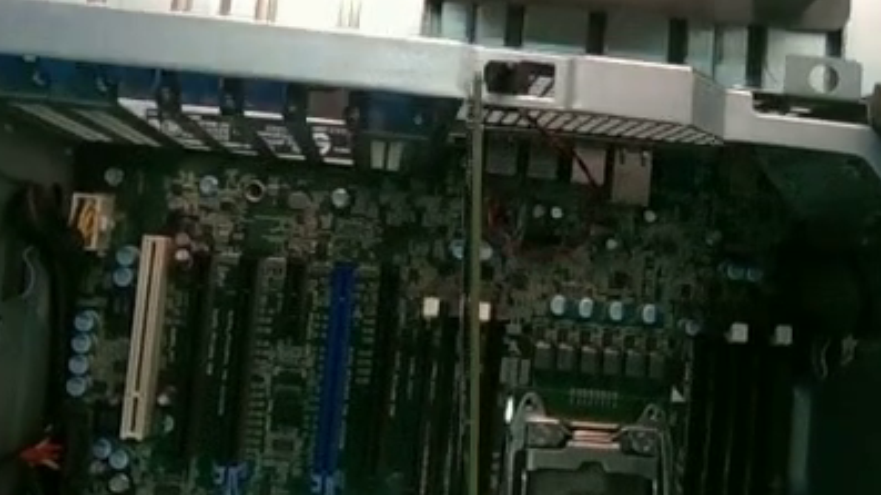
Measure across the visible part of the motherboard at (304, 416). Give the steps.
Actual size ≈ 27.5 cm
Edges: (62, 425), (688, 402)
Size in pixels = √((688 − 62)² + (425 − 402)²) = 626 px
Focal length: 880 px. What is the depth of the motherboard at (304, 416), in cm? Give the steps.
Distance from the camera = focal length × actual size / size in pixels = 880 × 27.5 / 626 = 38.7 cm
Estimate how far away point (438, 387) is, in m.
0.387
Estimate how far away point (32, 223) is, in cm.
32.4
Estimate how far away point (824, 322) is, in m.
0.375
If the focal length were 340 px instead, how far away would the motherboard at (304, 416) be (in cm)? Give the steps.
Distance from the camera = focal length × actual size / size in pixels = 340 × 27.5 / 626 = 14.9 cm
